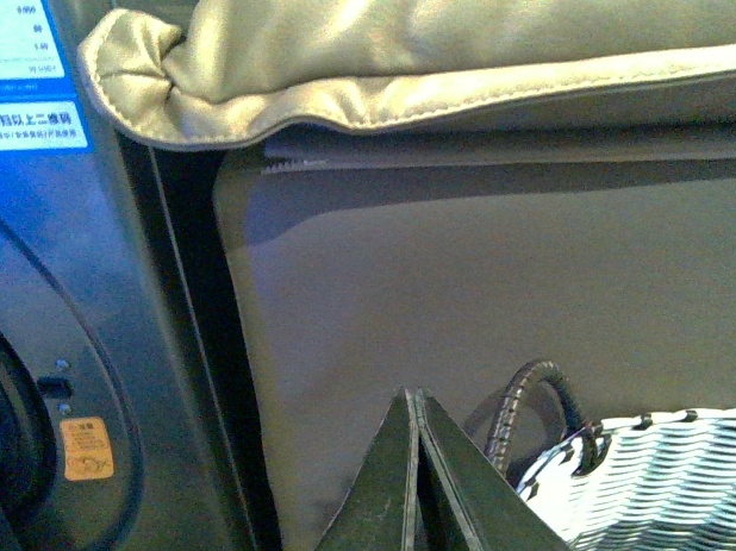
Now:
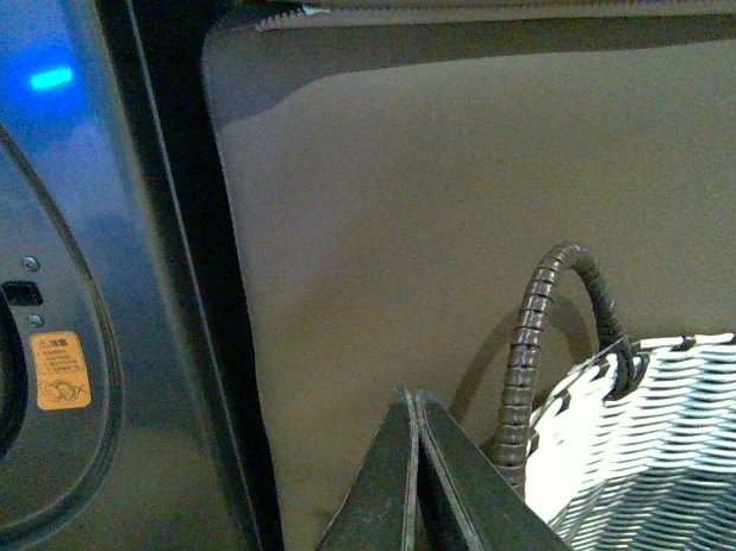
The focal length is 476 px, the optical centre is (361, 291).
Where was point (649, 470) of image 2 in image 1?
[619, 523]
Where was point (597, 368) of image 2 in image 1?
[563, 453]
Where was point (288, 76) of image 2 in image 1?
[292, 212]
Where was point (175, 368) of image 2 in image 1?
[191, 446]
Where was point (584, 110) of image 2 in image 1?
[551, 237]
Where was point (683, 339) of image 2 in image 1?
[641, 419]
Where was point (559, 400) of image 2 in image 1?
[528, 488]
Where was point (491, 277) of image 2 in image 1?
[473, 368]
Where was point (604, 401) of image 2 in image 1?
[572, 476]
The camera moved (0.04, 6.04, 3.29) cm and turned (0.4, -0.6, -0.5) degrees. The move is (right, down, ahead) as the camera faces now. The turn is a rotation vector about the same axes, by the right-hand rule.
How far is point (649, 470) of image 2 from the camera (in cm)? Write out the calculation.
Match in image 1: (619, 523)
Lens distortion: small
With the camera's turn undone = (619, 523) rotated by (-0.4, 0.6, 0.5) degrees = (624, 531)
Shift in y = 531 − 470 = 61 px
Pixels from centre = 531 − 291 = 240 px
Depth = (focal length × move down − pixels from centre × move ahead) ÷ shift = (476 × 6.04 − 240 × 3.29) ÷ 61 = (2875.04 − 789.6) ÷ 61 = 2085.44 ÷ 61 = 34.2 cm
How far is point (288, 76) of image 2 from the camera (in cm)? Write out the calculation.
Match in image 1: (292, 212)
Lens distortion: small
With the camera's turn undone = (292, 212) rotated by (-0.4, 0.6, 0.5) degrees = (298, 215)
Shift in y = 215 − 76 = 139 px
Pixels from centre = 215 − 291 = -76 px
Depth = (focal length × move down − pixels from centre × move ahead) ÷ shift = (476 × 6.04 − (-76) × 3.29) ÷ 139 = (2875.04 − (-250.04)) ÷ 139 = 3125.08 ÷ 139 = 22.5 cm
